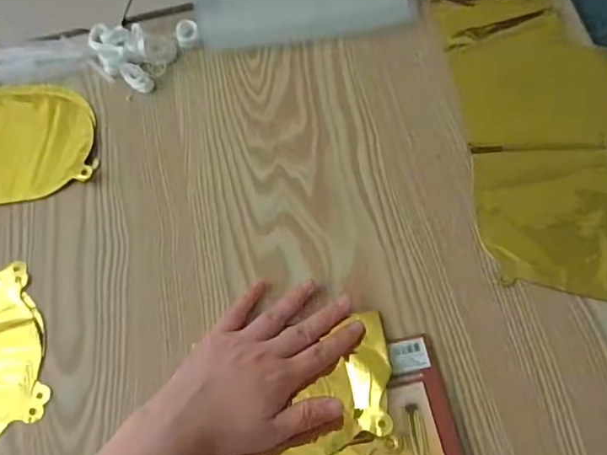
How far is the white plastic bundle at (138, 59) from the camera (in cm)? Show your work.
Edges: (89, 32), (167, 68)
Physical size ≈ 8.0 cm
Size in the image = √((167 - 89)² + (68 - 32)²) = 86 px
Focal length ≈ 490 px
Depth = focal length × physical size / size in the image = 490 × 8.0 / 86 = 45.6 cm
